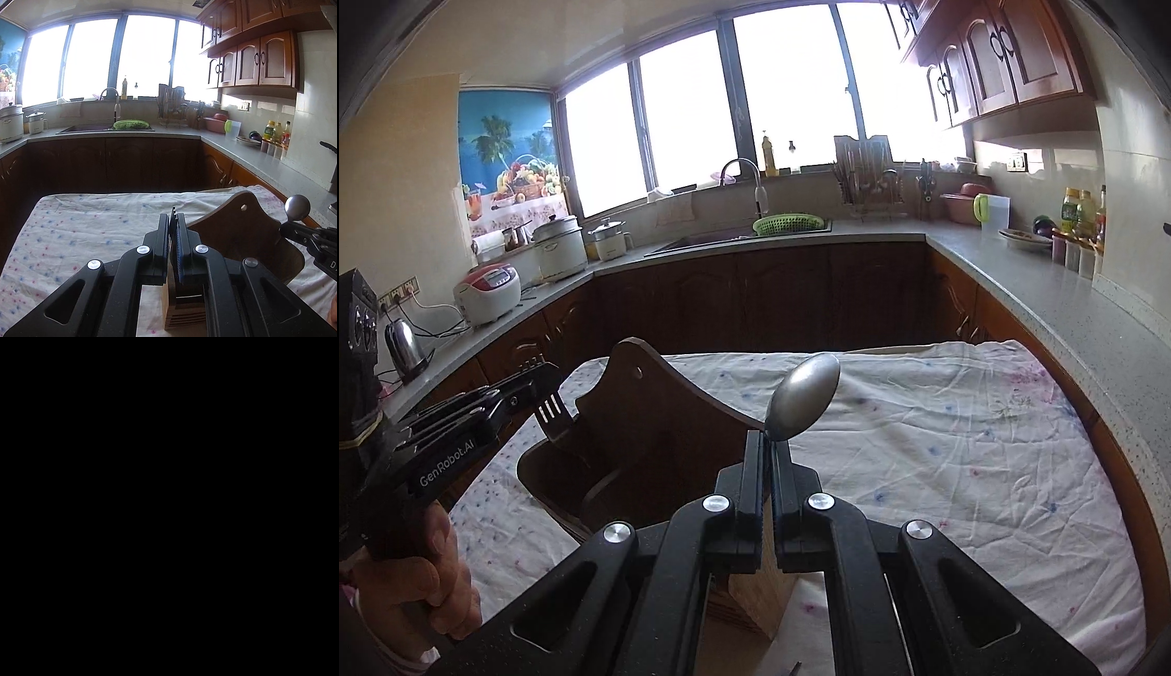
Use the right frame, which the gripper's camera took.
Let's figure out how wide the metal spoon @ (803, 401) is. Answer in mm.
I'd estimate 18 mm.
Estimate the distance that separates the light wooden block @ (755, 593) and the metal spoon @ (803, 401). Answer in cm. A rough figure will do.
9 cm or so.
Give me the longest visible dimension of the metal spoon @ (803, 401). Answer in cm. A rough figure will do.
I'd put the metal spoon @ (803, 401) at 4 cm.
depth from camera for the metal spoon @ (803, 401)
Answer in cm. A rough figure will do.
Depth: 11 cm.
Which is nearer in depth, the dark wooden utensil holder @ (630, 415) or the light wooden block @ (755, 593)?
The light wooden block, it seems.
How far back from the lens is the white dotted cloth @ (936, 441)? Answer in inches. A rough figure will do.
Close to 11 in.
